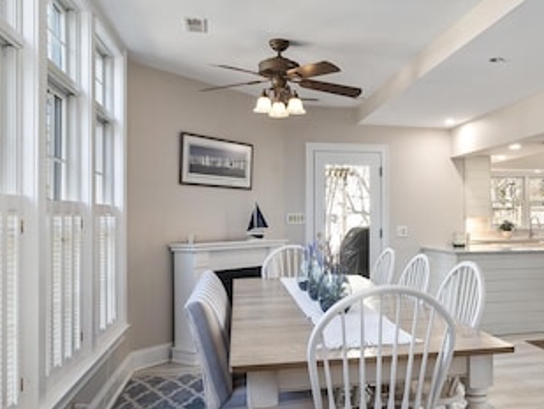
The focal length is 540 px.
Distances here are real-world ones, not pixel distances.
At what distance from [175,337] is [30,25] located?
3.02 m

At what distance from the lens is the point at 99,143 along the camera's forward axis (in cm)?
407

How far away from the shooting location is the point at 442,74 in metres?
3.81

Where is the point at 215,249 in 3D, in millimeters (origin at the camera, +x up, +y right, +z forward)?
(-400, -460, 4895)

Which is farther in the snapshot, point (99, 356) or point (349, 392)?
point (99, 356)

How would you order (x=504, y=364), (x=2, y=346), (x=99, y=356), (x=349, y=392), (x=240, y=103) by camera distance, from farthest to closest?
(x=240, y=103) → (x=504, y=364) → (x=99, y=356) → (x=2, y=346) → (x=349, y=392)

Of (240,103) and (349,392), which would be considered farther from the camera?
(240,103)

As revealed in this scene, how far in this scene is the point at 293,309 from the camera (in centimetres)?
276

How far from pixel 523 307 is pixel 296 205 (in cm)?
269

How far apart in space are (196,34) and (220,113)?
5.30 feet

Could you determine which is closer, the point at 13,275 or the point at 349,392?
the point at 349,392

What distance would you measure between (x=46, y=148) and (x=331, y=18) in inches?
71.6

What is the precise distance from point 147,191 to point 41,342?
231cm

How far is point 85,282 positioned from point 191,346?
165cm

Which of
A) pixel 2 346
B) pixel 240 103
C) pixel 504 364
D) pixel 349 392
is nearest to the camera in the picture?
pixel 349 392

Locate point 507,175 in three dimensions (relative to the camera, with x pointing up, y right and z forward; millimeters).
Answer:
(511, 4076, 8689)

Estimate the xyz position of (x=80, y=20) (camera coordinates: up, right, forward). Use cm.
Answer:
(106, -106, 339)

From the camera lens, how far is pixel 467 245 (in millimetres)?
5948

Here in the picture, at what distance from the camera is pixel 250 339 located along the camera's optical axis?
2119mm

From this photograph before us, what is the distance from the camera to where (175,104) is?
16.5ft

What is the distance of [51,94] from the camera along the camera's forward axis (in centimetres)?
313

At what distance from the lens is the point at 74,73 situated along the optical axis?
134 inches

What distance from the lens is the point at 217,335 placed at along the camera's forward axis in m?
2.21
